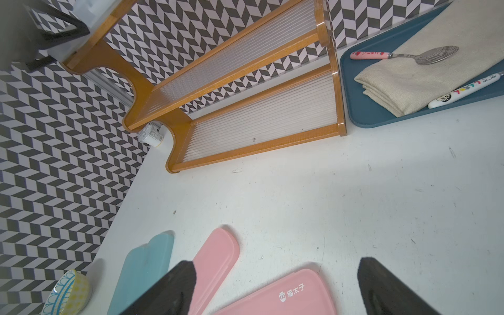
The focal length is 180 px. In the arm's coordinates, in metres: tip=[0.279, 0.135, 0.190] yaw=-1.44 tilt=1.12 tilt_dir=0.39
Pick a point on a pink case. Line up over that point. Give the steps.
Pink case: at (298, 294)
Where the gripper would land: (329, 280)
Error right in the picture: about -0.043 m
Error up in the picture: about -0.014 m
Picture right, in the arm's axes = (cos(yaw), sin(yaw)) = (cos(-1.44), sin(-1.44)) = (0.130, -0.991)
Picture up, in the arm's axes = (-sin(yaw), cos(yaw)) = (0.991, 0.130)
Move = error right * picture right + error up * picture up = -0.043 * (0.130, -0.991) + (-0.014) * (0.991, 0.130) = (-0.019, 0.041) m
Target = tip + move = (0.279, 0.135) + (-0.019, 0.041) = (0.260, 0.176) m
Distance to move = sqrt((-0.019)^2 + 0.041^2) = 0.045 m
Lined up already (within 0.02 m)? 0.045 >= 0.02, so no
